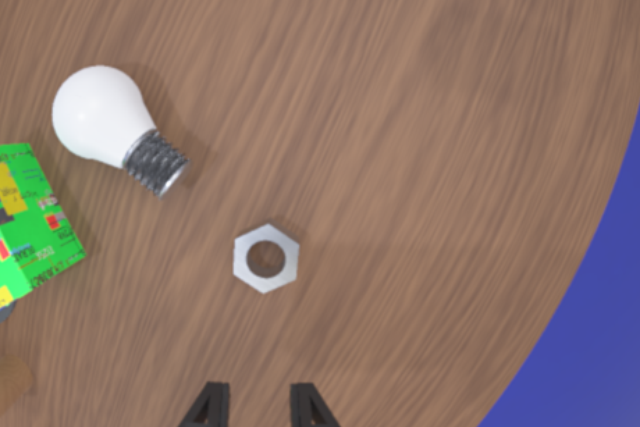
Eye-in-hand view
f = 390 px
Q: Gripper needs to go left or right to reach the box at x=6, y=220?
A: For the box at x=6, y=220, it's left.
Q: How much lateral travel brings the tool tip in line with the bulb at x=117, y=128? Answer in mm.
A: About 65 mm to the left, I think.
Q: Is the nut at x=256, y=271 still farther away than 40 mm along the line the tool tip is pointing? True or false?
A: True
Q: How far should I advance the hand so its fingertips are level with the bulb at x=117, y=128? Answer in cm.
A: 10.1 cm along the approach axis.
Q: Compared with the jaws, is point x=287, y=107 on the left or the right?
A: Easy: right.
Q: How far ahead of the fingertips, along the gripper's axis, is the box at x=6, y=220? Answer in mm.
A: 80 mm from the fingertips.
